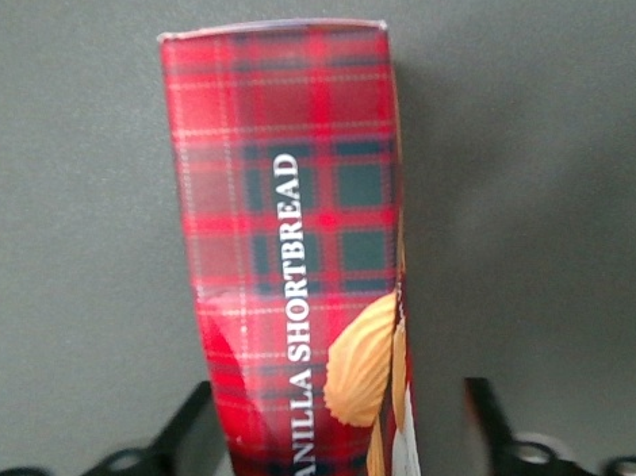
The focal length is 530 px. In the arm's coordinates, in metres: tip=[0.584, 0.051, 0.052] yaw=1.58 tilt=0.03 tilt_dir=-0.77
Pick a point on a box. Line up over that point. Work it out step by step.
Box: pixel (301, 244)
Where the gripper would land: (350, 332)
Gap right in the picture ≈ 0.002 m
Gap up in the picture ≈ 0.062 m
Picture right, in the arm's axes = (cos(yaw), sin(yaw)) = (cos(1.58), sin(1.58)) = (-0.009, 1.000)
Picture up, in the arm's axes = (-sin(yaw), cos(yaw)) = (-1.000, -0.009)
Move = gap right * picture right + gap up * picture up = 0.002 * (-0.009, 1.000) + 0.062 * (-1.000, -0.009) = (-0.062, 0.001) m
New position = tip + move = (0.584, 0.051) + (-0.062, 0.001) = (0.522, 0.052) m
Length of the move = sqrt((-0.062)^2 + 0.001^2) = 0.062 m
Already lined up (within 0.02 m)? 0.062 >= 0.02, so no
